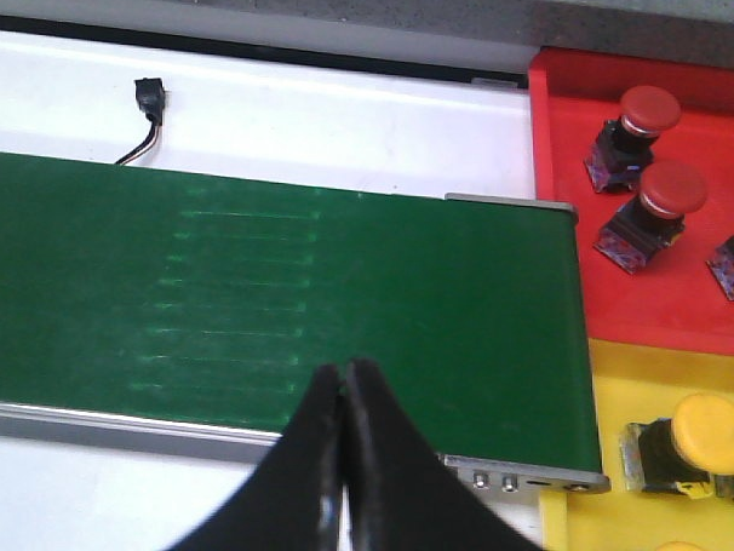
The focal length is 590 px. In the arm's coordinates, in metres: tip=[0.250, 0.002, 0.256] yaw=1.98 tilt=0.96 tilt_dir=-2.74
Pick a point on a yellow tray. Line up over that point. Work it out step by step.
Yellow tray: pixel (641, 382)
Spot straight below the gripper: (354, 546)
Offset right in the image ~ 0.178 m
Offset up in the image ~ 0.098 m
Image right, in the arm's axes = (cos(yaw), sin(yaw)) = (cos(1.98), sin(1.98)) = (-0.398, 0.917)
Image up, in the arm's axes = (-sin(yaw), cos(yaw)) = (-0.917, -0.398)
Move = offset right * image right + offset up * image up = 0.178 * (-0.398, 0.917) + 0.098 * (-0.917, -0.398) = (-0.161, 0.124) m
Goal = tip + move = (0.250, 0.002) + (-0.161, 0.124) = (0.089, 0.126) m
Length of the move = sqrt((-0.161)**2 + 0.124**2) = 0.203 m
Lined up before the move (within 0.02 m)? 0.203 >= 0.02, so no
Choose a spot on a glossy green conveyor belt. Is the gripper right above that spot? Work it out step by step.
Glossy green conveyor belt: pixel (154, 293)
Spot straight below the gripper: (354, 546)
Offset right in the image ~ -0.104 m
Offset up in the image ~ 0.119 m
Image right, in the arm's axes = (cos(yaw), sin(yaw)) = (cos(1.98), sin(1.98)) = (-0.398, 0.917)
Image up, in the arm's axes = (-sin(yaw), cos(yaw)) = (-0.917, -0.398)
Move = offset right * image right + offset up * image up = -0.104 * (-0.398, 0.917) + 0.119 * (-0.917, -0.398) = (-0.068, -0.143) m
Goal = tip + move = (0.250, 0.002) + (-0.068, -0.143) = (0.182, -0.141) m
Length of the move = sqrt((-0.068)**2 + (-0.143)**2) = 0.158 m
Lined up (within 0.02 m)? 0.158 >= 0.02, so no
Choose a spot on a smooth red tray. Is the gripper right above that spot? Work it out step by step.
Smooth red tray: pixel (674, 305)
Spot straight below the gripper: (354, 546)
Offset right in the image ~ 0.214 m
Offset up in the image ~ 0.150 m
Image right, in the arm's axes = (cos(yaw), sin(yaw)) = (cos(1.98), sin(1.98)) = (-0.398, 0.917)
Image up, in the arm's axes = (-sin(yaw), cos(yaw)) = (-0.917, -0.398)
Move = offset right * image right + offset up * image up = 0.214 * (-0.398, 0.917) + 0.150 * (-0.917, -0.398) = (-0.223, 0.137) m
Goal = tip + move = (0.250, 0.002) + (-0.223, 0.137) = (0.027, 0.139) m
Length of the move = sqrt((-0.223)**2 + 0.137**2) = 0.262 m
Lined up (within 0.02 m)? 0.262 >= 0.02, so no
